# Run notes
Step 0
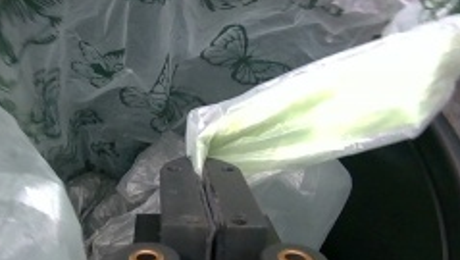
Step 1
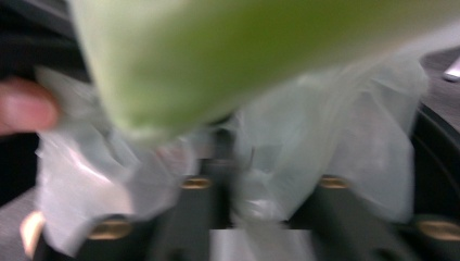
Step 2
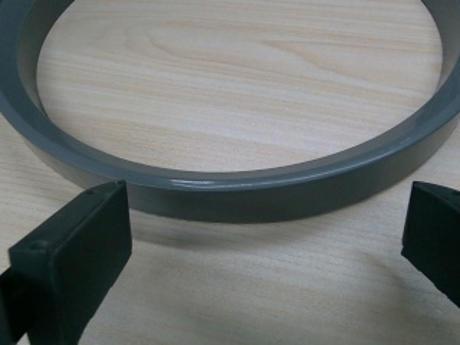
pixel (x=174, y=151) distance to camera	13.6 cm
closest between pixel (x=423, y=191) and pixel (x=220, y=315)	pixel (x=423, y=191)
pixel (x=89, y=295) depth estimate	6.7 cm
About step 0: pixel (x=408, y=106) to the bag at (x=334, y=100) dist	1.8 cm
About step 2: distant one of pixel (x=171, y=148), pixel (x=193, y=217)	pixel (x=171, y=148)
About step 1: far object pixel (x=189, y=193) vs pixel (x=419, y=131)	pixel (x=419, y=131)
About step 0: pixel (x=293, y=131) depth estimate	12.2 cm
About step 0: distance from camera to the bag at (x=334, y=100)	11.5 cm
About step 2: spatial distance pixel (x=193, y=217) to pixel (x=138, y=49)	11.2 cm
